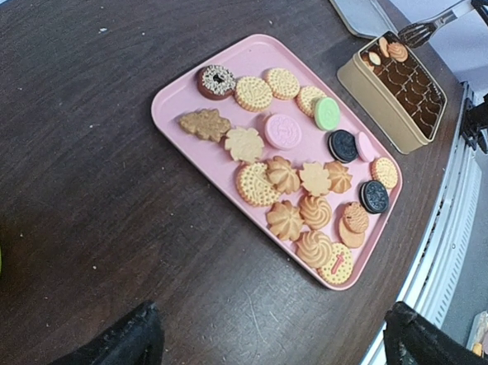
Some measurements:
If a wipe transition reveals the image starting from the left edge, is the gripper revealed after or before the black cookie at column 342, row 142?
before
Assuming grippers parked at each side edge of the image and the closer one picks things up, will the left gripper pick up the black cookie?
no
